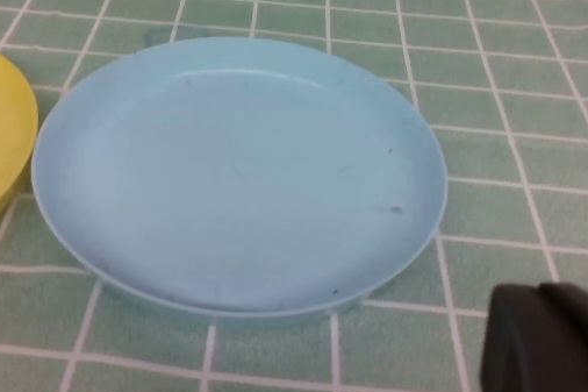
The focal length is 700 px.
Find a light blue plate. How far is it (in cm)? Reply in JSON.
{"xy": [237, 170], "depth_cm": 34.4}
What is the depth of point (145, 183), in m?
0.331
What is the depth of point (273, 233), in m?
0.315
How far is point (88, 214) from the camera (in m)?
0.309
